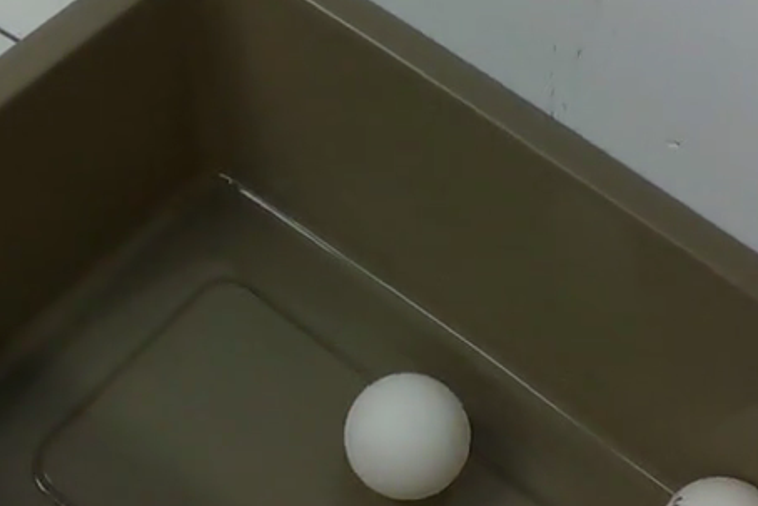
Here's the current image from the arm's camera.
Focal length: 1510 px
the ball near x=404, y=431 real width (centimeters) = 4
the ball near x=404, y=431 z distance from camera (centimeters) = 47
